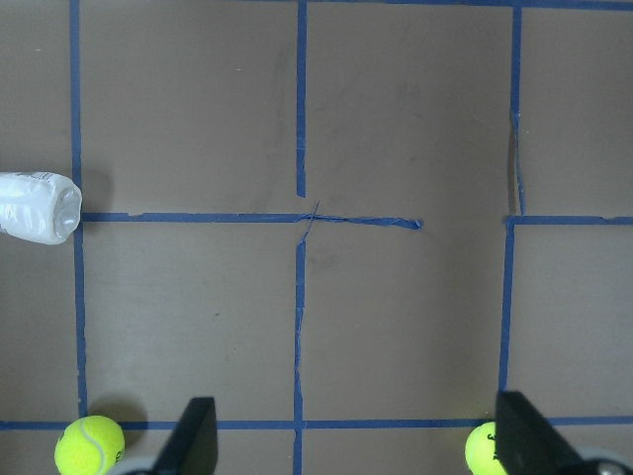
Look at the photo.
does pixel x=43, y=275 sit further than 110 cm away from the lens
nope
Give an estimate of the distance between pixel x=172, y=129 and pixel x=189, y=227. [centimetres]
10.8 cm
Pixel x=71, y=422 — depth, in centimetres?
52.6 cm
